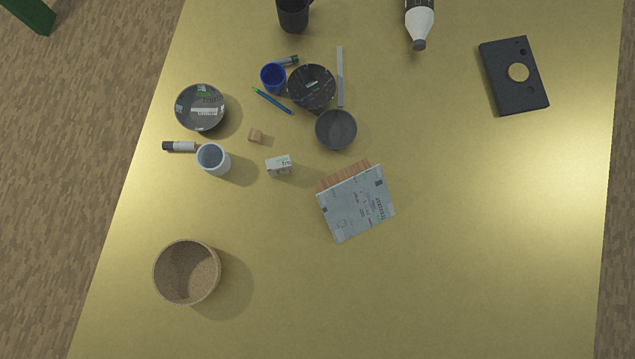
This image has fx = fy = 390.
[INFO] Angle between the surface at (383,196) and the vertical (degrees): 50
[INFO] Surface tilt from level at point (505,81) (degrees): 1
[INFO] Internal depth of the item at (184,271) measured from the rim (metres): 0.06
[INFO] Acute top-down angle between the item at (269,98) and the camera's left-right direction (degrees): 35
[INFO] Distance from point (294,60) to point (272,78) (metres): 0.06
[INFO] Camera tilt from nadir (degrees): 11
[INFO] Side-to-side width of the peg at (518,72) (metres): 0.05
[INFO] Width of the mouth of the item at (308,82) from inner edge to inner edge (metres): 0.11
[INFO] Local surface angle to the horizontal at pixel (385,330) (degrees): 0
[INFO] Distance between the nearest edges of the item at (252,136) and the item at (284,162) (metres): 0.05
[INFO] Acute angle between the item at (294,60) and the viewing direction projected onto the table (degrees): 73
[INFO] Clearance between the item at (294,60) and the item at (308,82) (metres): 0.03
